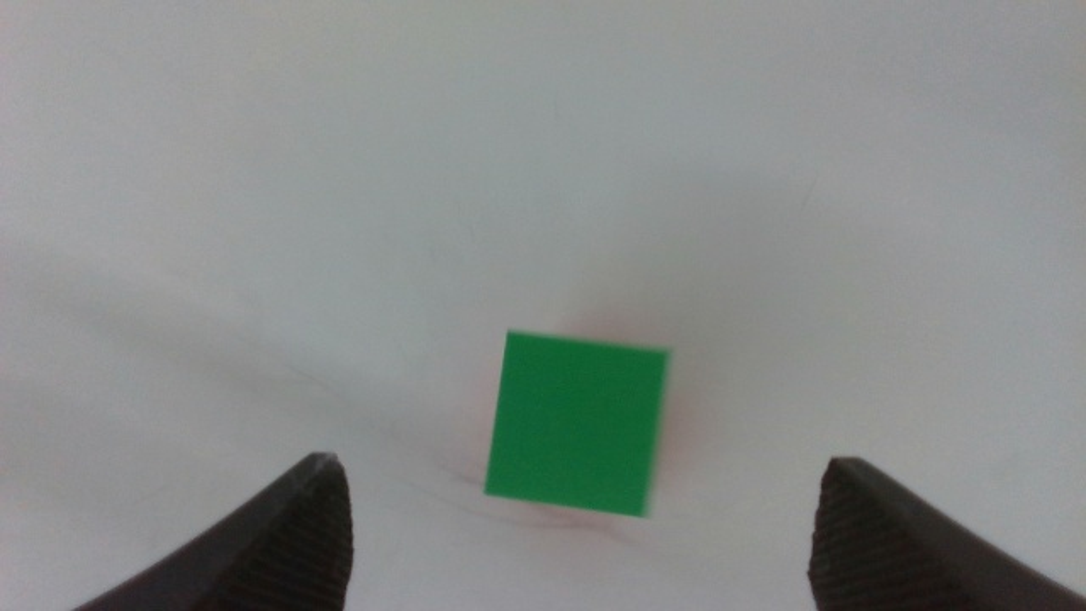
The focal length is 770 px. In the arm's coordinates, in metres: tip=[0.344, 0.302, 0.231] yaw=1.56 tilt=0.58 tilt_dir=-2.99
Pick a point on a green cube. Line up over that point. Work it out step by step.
Green cube: at (582, 387)
Going straight down, the gripper lands at: (604, 491)
Error right in the image ≈ -0.005 m
Error up in the image ≈ 0.030 m
Image right, in the arm's axes = (cos(yaw), sin(yaw)) = (cos(1.56), sin(1.56)) = (0.011, 1.000)
Image up, in the arm's axes = (-sin(yaw), cos(yaw)) = (-1.000, 0.011)
Move = error right × image right + error up × image up = -0.005 × (0.011, 1.000) + 0.030 × (-1.000, 0.011) = (-0.030, -0.005) m
Target = tip + move = (0.344, 0.302) + (-0.030, -0.005) = (0.314, 0.297) m
Distance to move = √((-0.030)² + (-0.005)²) = 0.030 m
Lined up before moving (within 0.02 m)? 0.030 ≥ 0.02, so no
